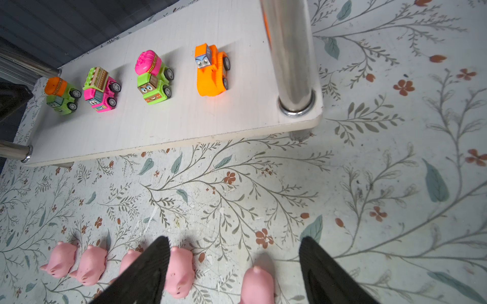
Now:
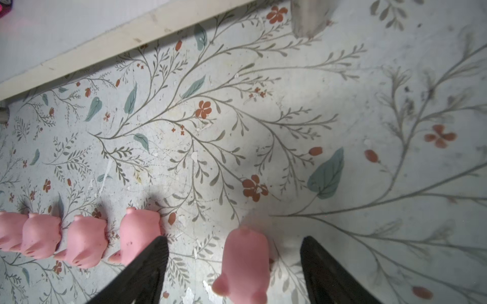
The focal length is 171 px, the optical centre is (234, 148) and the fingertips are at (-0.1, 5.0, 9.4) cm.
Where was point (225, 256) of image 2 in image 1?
[242, 288]
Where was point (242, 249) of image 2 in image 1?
[255, 282]
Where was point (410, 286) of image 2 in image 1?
out of view
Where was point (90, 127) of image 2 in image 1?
[142, 179]
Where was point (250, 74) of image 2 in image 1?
[262, 158]
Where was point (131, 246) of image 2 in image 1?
[174, 277]
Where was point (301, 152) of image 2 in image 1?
[295, 215]
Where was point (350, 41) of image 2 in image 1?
[324, 147]
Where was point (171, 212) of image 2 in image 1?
[202, 252]
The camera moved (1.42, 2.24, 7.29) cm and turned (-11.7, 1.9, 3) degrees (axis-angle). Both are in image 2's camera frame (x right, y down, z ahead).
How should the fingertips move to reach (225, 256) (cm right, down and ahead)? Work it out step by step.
Same point in image 1: (242, 288)
Lens distortion: small, but non-square pixels can throw off triangulation
Depth ~ 10.9 cm
Right of the camera ~ -0.6 cm
Down from the camera ~ 6.5 cm
Offset = (right, down, depth) - fingertips = (-0.6, 6.5, 10.9) - (-0.1, 5.0, 9.4) = (-0.5, 1.5, 1.5) cm
Between the fingers? no
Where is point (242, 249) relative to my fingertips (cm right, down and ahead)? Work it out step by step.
Same point in image 1: (255, 282)
Lens distortion: small, but non-square pixels can throw off triangulation
Depth ~ 10.3 cm
Right of the camera ~ 0.5 cm
Down from the camera ~ 5.7 cm
Offset = (right, down, depth) - fingertips = (0.5, 5.7, 10.3) - (-0.1, 5.0, 9.4) = (0.6, 0.7, 0.9) cm
Between the fingers? yes
